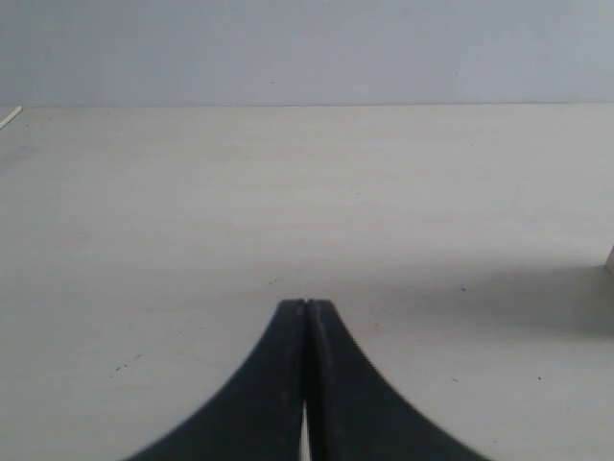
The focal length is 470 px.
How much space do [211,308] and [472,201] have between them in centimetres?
27.5

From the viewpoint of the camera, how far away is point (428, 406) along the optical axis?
29.1 centimetres

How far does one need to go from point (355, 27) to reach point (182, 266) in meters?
0.375

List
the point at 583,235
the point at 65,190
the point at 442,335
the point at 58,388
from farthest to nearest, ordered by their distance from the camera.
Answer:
the point at 65,190
the point at 583,235
the point at 442,335
the point at 58,388

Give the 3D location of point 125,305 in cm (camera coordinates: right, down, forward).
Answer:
(-13.5, 7.3, 35.7)

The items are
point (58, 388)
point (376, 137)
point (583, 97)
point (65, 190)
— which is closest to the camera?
point (58, 388)

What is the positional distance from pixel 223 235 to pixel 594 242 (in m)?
0.328

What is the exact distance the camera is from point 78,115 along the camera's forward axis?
62.9cm

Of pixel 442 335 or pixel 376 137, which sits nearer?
pixel 442 335

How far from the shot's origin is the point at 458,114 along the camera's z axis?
0.632 metres

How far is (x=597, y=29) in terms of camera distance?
0.601m

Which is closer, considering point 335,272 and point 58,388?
point 58,388

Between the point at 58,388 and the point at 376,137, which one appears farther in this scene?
the point at 376,137

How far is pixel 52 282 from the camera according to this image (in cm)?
37.7

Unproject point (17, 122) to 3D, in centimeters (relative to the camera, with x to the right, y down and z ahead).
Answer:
(-36.8, -11.1, 61.2)

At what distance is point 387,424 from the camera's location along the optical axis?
0.067 meters

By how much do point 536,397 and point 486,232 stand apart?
0.541 ft

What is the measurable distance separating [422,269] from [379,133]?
0.247m

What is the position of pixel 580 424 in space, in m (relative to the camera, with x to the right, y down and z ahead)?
(0.163, 0.127, 0.282)

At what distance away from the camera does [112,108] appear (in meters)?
0.648

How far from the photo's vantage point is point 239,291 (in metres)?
0.369

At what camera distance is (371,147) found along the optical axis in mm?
560

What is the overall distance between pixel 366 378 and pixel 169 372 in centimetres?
26.2
